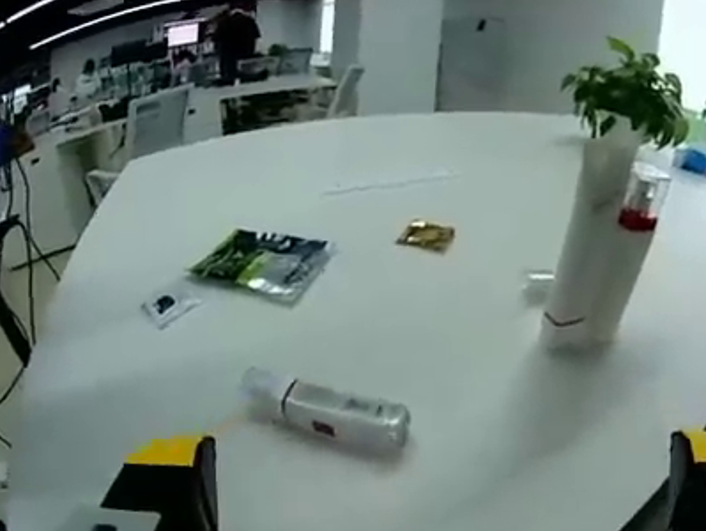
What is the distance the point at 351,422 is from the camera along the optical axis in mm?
228

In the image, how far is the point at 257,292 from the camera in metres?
0.396

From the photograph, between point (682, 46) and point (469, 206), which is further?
point (682, 46)

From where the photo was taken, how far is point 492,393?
10.45 inches

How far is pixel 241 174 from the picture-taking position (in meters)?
0.731

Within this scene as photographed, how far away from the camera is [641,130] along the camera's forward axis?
75.3cm

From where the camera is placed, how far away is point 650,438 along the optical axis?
0.651 ft

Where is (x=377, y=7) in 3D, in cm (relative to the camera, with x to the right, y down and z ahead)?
(7.3, -202.2, 247.1)

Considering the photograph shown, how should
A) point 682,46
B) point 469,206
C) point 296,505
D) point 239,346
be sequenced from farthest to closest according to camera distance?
point 682,46
point 469,206
point 239,346
point 296,505

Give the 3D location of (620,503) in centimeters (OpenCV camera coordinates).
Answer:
(16.6, 16.3, 16.4)

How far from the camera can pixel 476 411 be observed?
0.831 feet

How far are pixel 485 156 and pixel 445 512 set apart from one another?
0.755 meters

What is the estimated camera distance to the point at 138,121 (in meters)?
1.410

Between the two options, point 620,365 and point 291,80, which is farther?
point 291,80

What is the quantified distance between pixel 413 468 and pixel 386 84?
3.101 meters

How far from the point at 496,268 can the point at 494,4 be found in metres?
3.591

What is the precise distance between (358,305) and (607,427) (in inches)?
9.94
